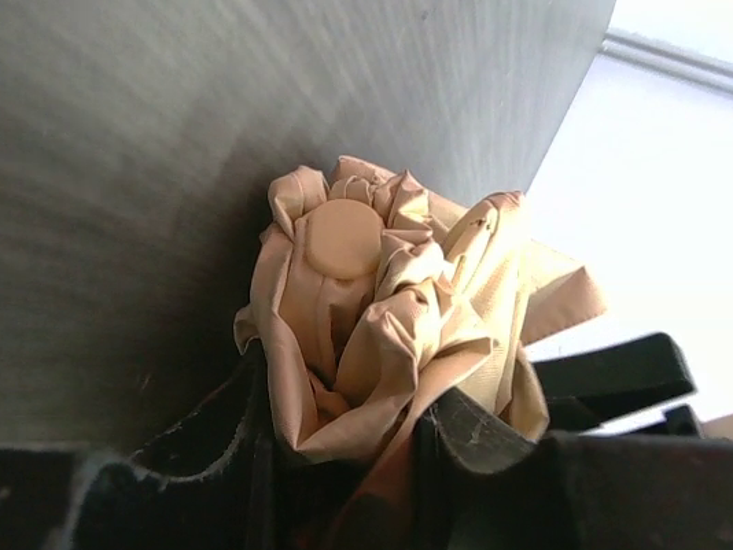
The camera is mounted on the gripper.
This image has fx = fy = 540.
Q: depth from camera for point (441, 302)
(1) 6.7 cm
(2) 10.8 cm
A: 2
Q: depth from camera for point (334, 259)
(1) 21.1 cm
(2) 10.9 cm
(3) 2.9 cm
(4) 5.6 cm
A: 2
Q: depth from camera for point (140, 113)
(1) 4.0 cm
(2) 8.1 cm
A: 2
